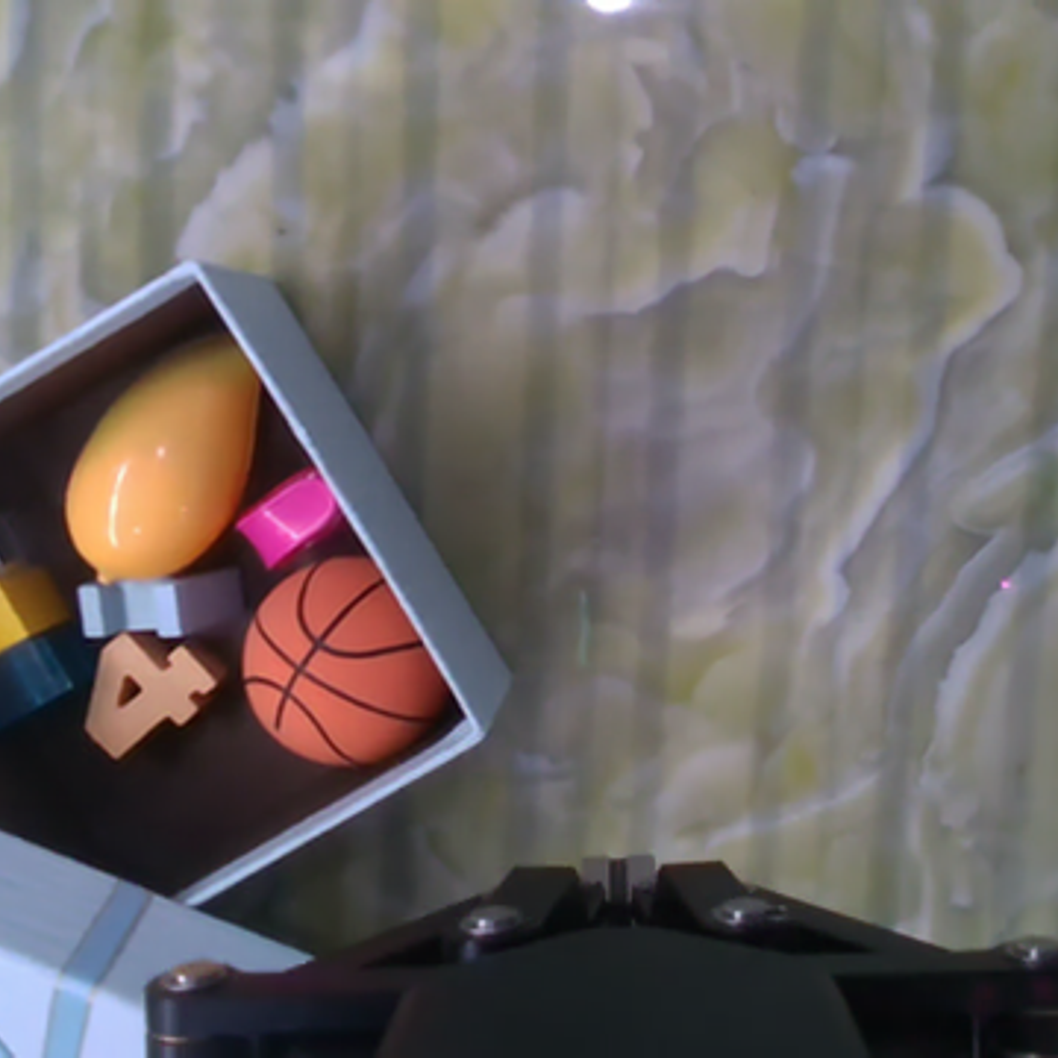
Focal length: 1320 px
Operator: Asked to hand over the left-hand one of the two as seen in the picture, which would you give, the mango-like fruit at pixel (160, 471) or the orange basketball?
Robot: the mango-like fruit
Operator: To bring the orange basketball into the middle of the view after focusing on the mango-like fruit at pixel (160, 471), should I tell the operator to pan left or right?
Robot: right
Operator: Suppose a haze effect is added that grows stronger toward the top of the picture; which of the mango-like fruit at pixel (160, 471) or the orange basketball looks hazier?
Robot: the mango-like fruit
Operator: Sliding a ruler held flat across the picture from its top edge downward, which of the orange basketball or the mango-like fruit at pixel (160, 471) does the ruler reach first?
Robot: the mango-like fruit
